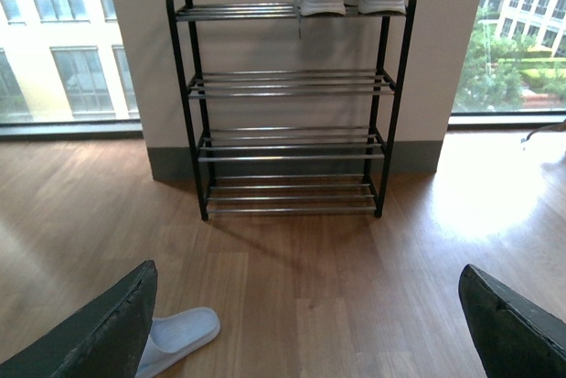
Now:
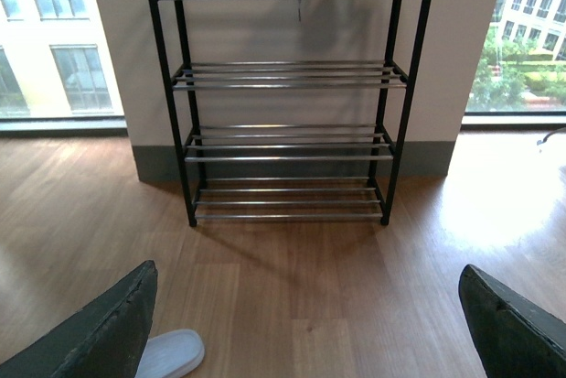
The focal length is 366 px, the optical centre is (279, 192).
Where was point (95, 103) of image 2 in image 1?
[96, 105]
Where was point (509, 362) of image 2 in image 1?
on the gripper
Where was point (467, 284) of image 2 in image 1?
on the gripper
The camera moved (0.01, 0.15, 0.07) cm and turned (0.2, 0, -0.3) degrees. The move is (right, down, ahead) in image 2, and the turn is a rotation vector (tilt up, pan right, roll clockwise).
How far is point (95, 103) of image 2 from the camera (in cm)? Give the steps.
Same point in image 1: (96, 105)
Lens distortion: small
With the camera's turn undone = (96, 105) rotated by (-0.2, 0, 0.3) degrees = (97, 105)
Parallax in x = 97 − 95 = 2 px, too small to triangulate
Depth by eye ≈ 137.1 cm
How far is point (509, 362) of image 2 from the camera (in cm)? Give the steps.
Same point in image 1: it moves with the camera, so can't triangulate
Depth by eye ≈ 8.0 cm
